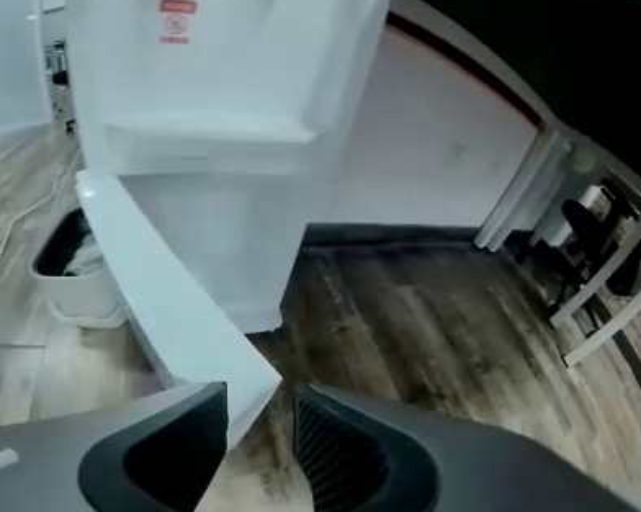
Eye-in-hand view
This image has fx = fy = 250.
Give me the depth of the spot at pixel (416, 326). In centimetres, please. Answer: 70.2 centimetres.
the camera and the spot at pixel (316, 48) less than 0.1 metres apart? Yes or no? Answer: No.
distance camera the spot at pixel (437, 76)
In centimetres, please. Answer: 55.0 centimetres.
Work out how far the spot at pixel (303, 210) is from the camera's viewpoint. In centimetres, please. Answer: 38.5 centimetres.
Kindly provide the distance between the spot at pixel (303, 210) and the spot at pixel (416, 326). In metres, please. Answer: 0.515 metres.
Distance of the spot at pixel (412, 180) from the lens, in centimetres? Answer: 77.8 centimetres.
